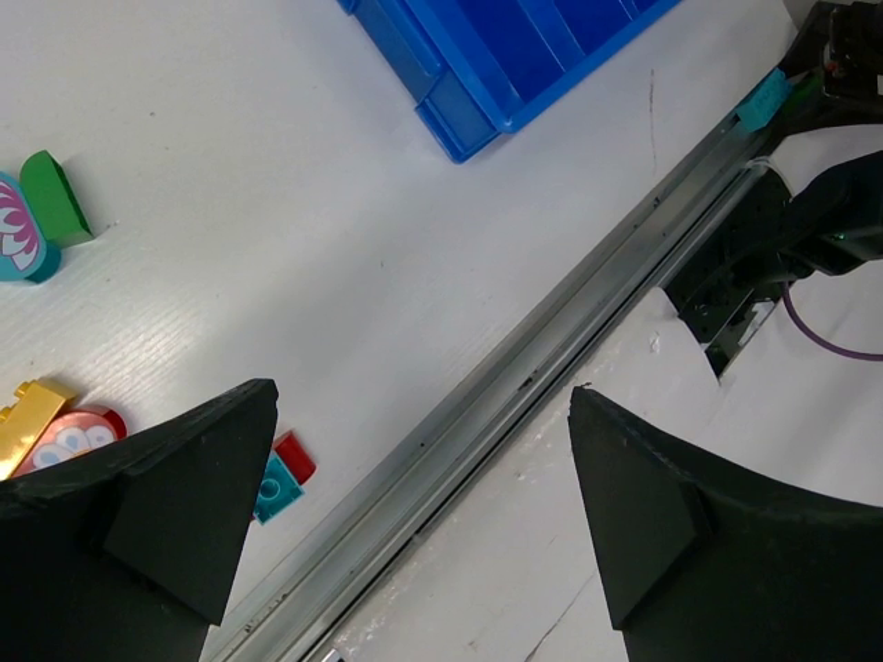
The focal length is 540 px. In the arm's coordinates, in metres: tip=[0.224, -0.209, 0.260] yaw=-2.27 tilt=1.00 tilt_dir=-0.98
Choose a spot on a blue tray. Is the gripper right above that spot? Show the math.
Blue tray: at (529, 44)
Going straight down, the gripper lands at: (296, 379)
Error right in the picture ≈ 0.155 m
Error up in the picture ≈ 0.249 m
Picture right, in the arm's axes = (cos(yaw), sin(yaw)) = (cos(-2.27), sin(-2.27)) = (-0.644, -0.765)
Picture up, in the arm's axes = (-sin(yaw), cos(yaw)) = (0.765, -0.644)
Move = error right × picture right + error up × picture up = 0.155 × (-0.644, -0.765) + 0.249 × (0.765, -0.644) = (0.091, -0.279) m
Goal = tip + move = (0.224, -0.209) + (0.091, -0.279) = (0.315, -0.488) m
Distance to move = √(0.091² + (-0.279)²) = 0.293 m
Lined up (within 0.02 m)? 0.293 ≥ 0.02, so no
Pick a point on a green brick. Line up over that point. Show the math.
Green brick: at (53, 203)
Going straight down, the gripper lands at: (296, 379)
Error right in the picture ≈ -0.141 m
Error up in the picture ≈ 0.099 m
Picture right, in the arm's axes = (cos(yaw), sin(yaw)) = (cos(-2.27), sin(-2.27)) = (-0.644, -0.765)
Picture up, in the arm's axes = (-sin(yaw), cos(yaw)) = (0.765, -0.644)
Move = error right × picture right + error up × picture up = -0.141 × (-0.644, -0.765) + 0.099 × (0.765, -0.644) = (0.167, 0.044) m
Goal = tip + move = (0.224, -0.209) + (0.167, 0.044) = (0.391, -0.165) m
Distance to move = √(0.167² + 0.044²) = 0.173 m
Lined up to begin with (within 0.02 m)? 0.173 ≥ 0.02, so no
